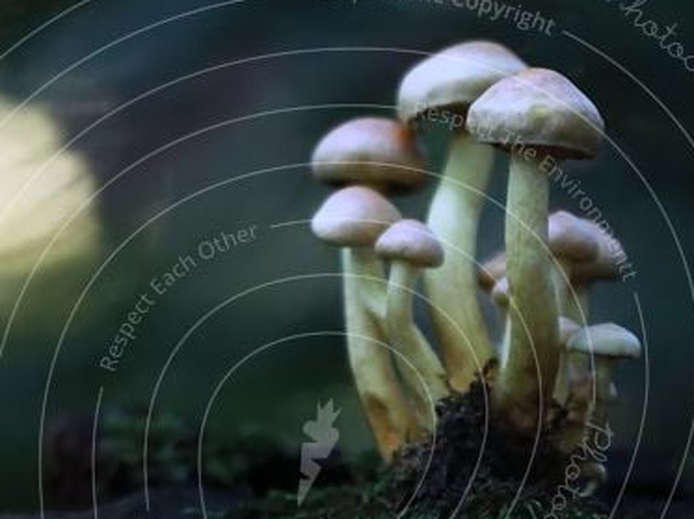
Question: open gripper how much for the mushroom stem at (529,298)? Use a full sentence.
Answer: The real width of the mushroom stem at (529,298) is roughly 9 mm.

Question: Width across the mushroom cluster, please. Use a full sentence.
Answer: For the mushroom cluster, the width is 54 mm.

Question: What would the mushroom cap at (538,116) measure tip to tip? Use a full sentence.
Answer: At full length, the mushroom cap at (538,116) measures close to 23 mm.

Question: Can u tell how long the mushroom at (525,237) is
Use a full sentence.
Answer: Based on the photo, the length of the mushroom at (525,237) is estimated at 69 mm.

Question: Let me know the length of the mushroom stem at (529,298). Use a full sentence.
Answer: Judging from the image, the mushroom stem at (529,298) is about 54 mm long.

